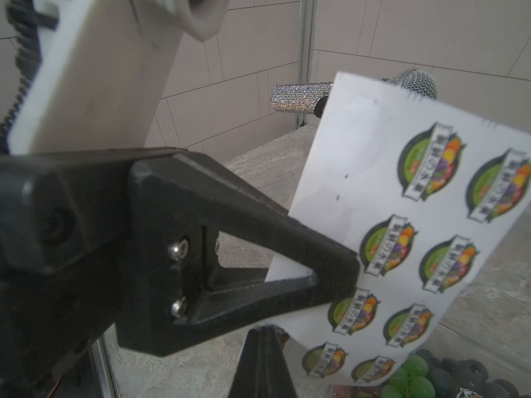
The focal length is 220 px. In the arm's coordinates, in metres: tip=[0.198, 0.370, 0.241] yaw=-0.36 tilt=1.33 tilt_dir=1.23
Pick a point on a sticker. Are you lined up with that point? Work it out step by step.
Sticker: at (498, 185)
Where the gripper would land, going straight down: (259, 338)
Error right in the image ≈ 0.081 m
Error up in the image ≈ 0.021 m
Image right, in the arm's axes = (cos(yaw), sin(yaw)) = (cos(-0.36), sin(-0.36)) = (0.936, -0.352)
Image up, in the arm's axes = (-sin(yaw), cos(yaw)) = (0.352, 0.936)
Move = error right · image right + error up · image up = 0.081 · (0.936, -0.352) + 0.021 · (0.352, 0.936) = (0.083, -0.009) m
New position = tip + move = (0.198, 0.370) + (0.083, -0.009) = (0.281, 0.361) m
Distance to move = √(0.083² + (-0.009)²) = 0.083 m
Lined up (within 0.02 m)? 0.083 ≥ 0.02, so no
